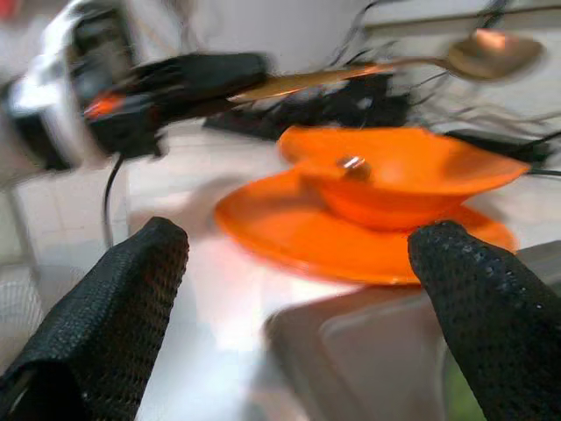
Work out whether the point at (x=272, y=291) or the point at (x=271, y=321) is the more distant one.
point at (x=272, y=291)
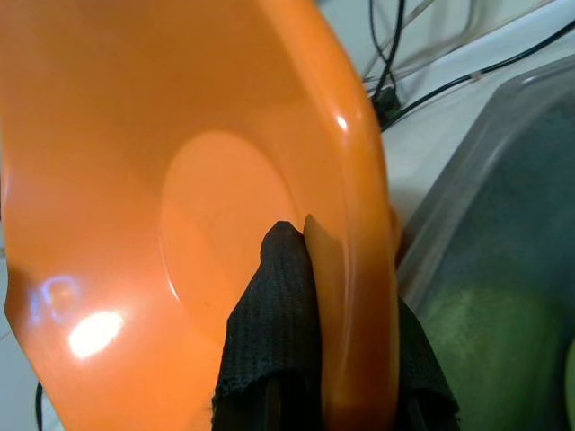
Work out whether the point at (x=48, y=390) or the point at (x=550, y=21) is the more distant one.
point at (x=550, y=21)
